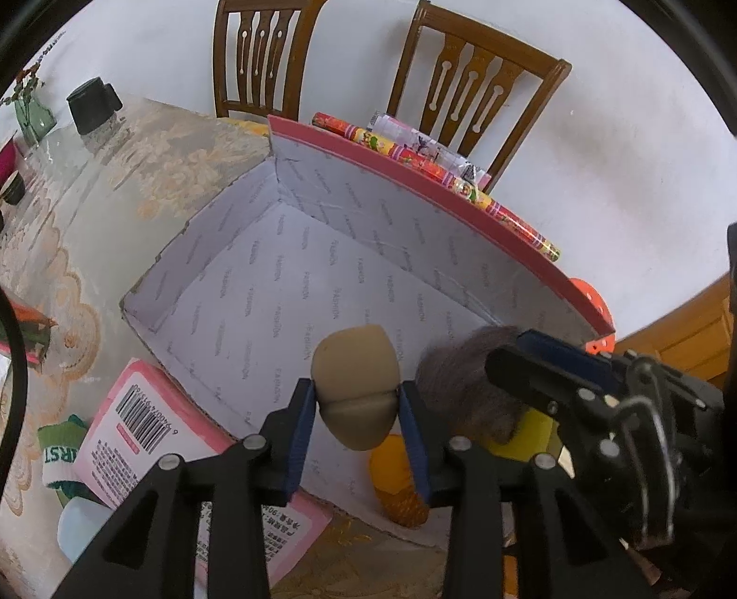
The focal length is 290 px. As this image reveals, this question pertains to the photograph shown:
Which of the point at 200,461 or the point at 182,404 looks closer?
the point at 200,461

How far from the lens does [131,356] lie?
0.167 m

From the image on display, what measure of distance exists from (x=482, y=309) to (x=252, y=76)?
95.9cm

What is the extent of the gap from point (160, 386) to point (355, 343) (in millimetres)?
107

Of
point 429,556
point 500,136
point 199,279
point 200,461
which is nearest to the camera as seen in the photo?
point 200,461

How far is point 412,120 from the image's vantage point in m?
0.740

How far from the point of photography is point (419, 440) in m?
0.082

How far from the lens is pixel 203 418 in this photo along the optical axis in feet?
0.386

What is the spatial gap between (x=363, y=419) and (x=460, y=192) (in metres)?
0.713

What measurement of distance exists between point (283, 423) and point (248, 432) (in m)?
0.086

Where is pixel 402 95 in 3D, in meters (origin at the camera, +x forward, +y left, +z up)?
(0.671, -0.104, 0.584)

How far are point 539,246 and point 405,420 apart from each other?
0.768 metres

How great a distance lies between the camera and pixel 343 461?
16.2 cm

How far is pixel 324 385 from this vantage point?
0.110 meters

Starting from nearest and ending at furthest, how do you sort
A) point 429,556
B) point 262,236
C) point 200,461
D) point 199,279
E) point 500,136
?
1. point 200,461
2. point 429,556
3. point 199,279
4. point 262,236
5. point 500,136

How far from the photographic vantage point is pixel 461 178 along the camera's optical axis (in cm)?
70.2

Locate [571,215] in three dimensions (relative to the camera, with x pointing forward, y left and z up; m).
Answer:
(0.750, -0.667, 0.282)

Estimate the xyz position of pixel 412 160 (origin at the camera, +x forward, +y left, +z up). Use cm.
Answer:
(70.6, -12.0, 37.2)

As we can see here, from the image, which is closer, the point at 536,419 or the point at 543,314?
the point at 536,419

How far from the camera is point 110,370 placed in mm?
157

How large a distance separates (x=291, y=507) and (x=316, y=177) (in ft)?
0.695

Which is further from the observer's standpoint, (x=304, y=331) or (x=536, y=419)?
(x=304, y=331)

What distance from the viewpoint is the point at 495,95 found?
1.792 ft
